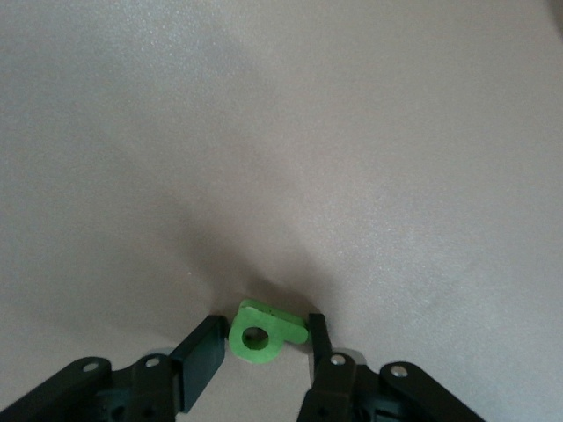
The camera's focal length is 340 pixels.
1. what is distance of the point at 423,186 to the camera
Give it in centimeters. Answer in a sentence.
The point at 423,186 sits 14.8cm from the camera.
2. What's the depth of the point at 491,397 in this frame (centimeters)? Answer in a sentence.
In this image, the depth of the point at 491,397 is roughly 16.3cm.
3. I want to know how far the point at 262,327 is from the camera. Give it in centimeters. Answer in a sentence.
The depth of the point at 262,327 is 14.2cm.
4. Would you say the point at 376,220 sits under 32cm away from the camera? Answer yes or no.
yes
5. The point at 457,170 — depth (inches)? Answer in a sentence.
The range from the camera to the point at 457,170 is 5.8in.
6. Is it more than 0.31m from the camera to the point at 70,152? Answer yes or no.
no
